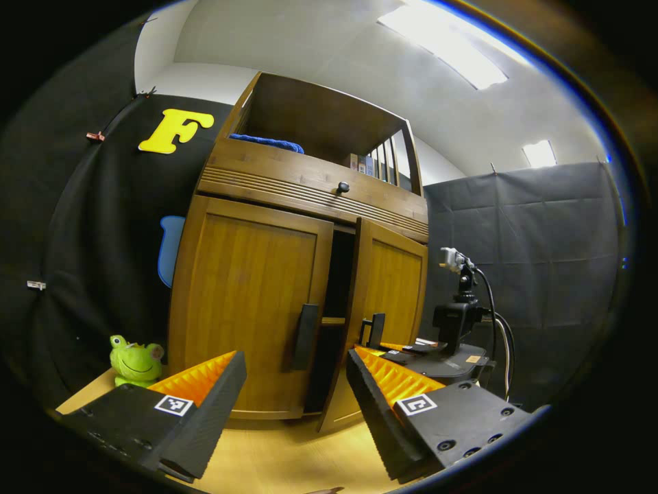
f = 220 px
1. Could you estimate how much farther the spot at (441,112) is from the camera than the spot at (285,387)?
138.6cm
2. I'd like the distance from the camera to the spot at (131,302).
50.9cm
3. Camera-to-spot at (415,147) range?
65.2cm
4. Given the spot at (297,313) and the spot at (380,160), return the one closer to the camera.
the spot at (297,313)
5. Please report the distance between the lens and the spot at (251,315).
33.5cm
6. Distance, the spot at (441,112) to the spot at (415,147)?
192.5cm
